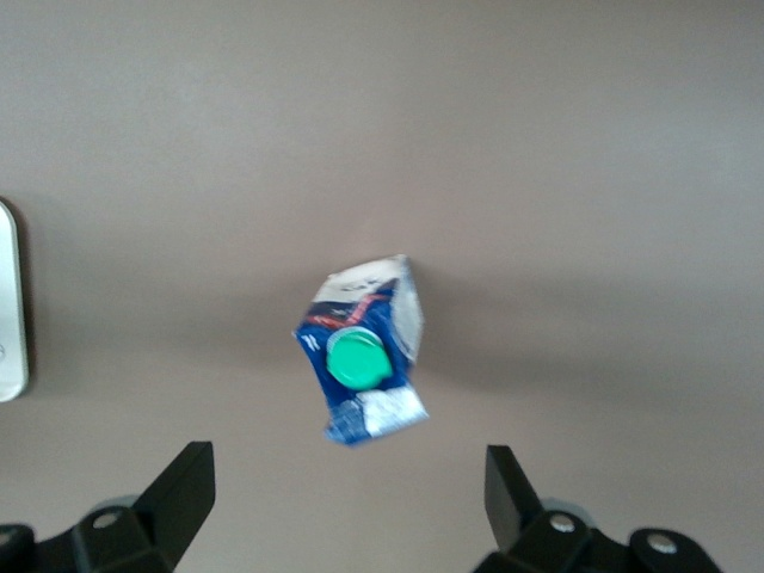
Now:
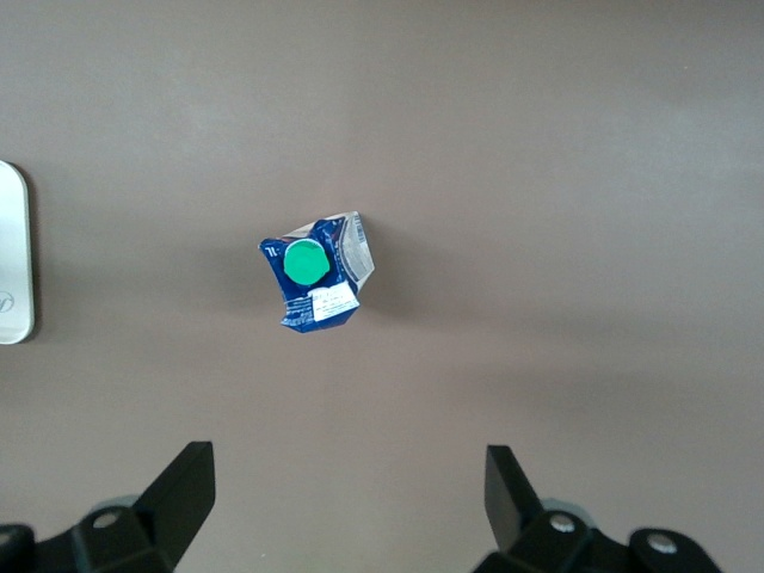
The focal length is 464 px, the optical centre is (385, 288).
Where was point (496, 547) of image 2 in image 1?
on the gripper
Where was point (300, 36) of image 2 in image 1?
[336, 43]
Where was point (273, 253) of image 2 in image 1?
[314, 345]
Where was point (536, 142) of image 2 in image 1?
[624, 172]
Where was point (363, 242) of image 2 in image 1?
[411, 292]
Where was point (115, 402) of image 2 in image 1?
[121, 465]
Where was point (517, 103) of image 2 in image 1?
[603, 124]
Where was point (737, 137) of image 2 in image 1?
out of view
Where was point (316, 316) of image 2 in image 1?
[369, 426]
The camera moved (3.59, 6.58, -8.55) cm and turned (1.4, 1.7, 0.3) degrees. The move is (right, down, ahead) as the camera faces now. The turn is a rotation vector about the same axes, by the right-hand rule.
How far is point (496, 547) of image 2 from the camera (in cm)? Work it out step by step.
Match in image 1: it moves with the camera, so can't triangulate
Depth ≈ 60.5 cm
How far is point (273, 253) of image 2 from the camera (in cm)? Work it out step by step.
Match in image 1: (314, 345)
Lens distortion: small
Without the rotation = (314, 345) rotated by (-1.4, -1.7, -0.3) degrees = (300, 357)
Shift in y = 357 − 253 = 104 px
Pixels from centre = 357 − 288 = 69 px
Depth = (focal length × move down − pixels from centre × move ahead) / shift = (464 × 6.58 − 69 × (-8.55)) / 104 = (3053.12 − (-589.95)) / 104 = 3643.07 / 104 = 35.0 cm
